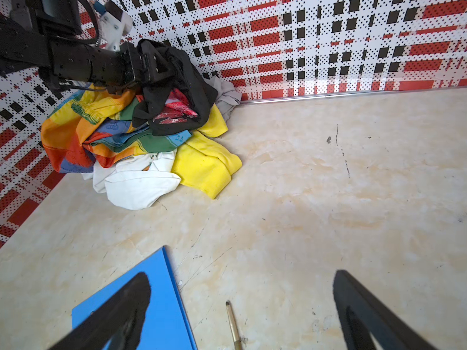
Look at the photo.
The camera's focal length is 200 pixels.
### From fingertips to the white cloth @ (x=133, y=187), what's the distance? Answer in millimeters.
402 mm.

### What lateral offset separates the black garment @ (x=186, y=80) from the gripper's fingertips? Answer in millimeters.
117 mm to the left.

### Is the yellow cloth @ (x=206, y=164) positioned to the left or right of the gripper in this frame?
Left.

### How much up or down, in tool terms, separates the jaws' aim from the black garment? Answer in millimeters.
62 mm up.

### How deep is the yellow cloth @ (x=206, y=164) relative to the fingertips, in the gripper's pointing direction? Answer in millimeters.
319 mm.

